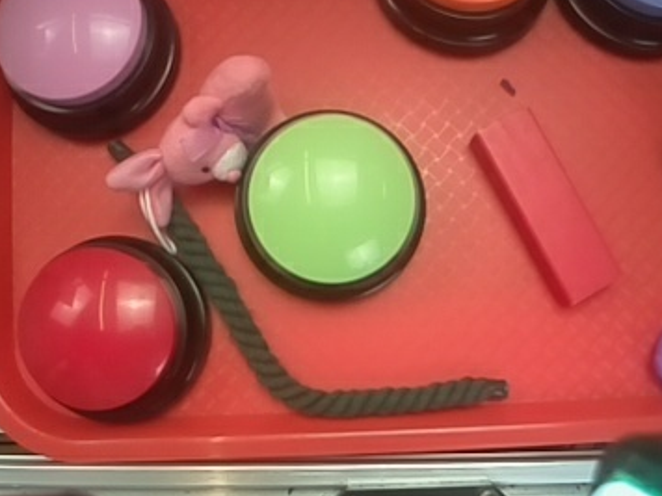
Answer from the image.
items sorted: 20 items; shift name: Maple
how about the point at <415, 244>, is it farther than 10cm from the camera
Format: JSON
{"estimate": true}
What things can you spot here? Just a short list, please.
Round buttons, a pink plush toy, a dark rope-like strip, a red block, a tray
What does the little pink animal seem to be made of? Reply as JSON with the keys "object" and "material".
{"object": "pink animal", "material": "plush fabric"}
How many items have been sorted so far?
20 items have been sorted so far.
Depth reading at the red tray at <359, 420>? Use centimetres. Format: JSON
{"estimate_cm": 29.9}
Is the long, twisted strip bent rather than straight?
Yes, it's bent.
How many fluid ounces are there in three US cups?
There are 24 US fluid ounces in three US cups.
